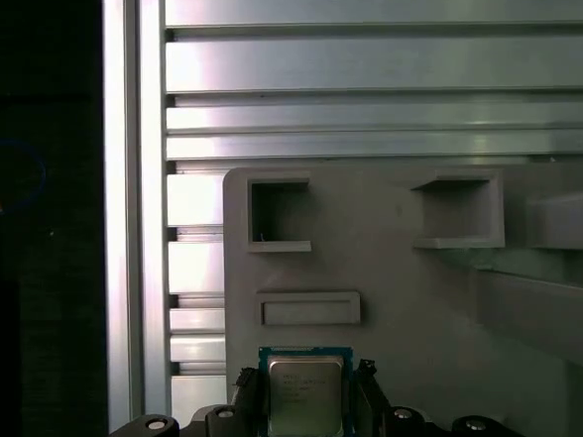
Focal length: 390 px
Let me know how far beyond point <299, 63> point <32, 304> sits along the viewing direction. [centimetres] Answer: 83 cm.
Find the depth of point <221, 160>. [centimetres] Answer: 24 cm.
How far is point <343, 329> away from point <299, 63>, in centimetres? Answer: 16 cm.
Who is nearer to the camera, point <291, 113> or point <98, 83>? Answer: Point <291, 113>.
How far is point <221, 160> away from point <32, 304>, in centimetres? Answer: 111 cm.
I'd like to know the distance between point <291, 113> and point <98, 83>. [centimetres] Answer: 105 cm.
is point <343, 329> nearer to camera compared to point <217, 418> Answer: No.
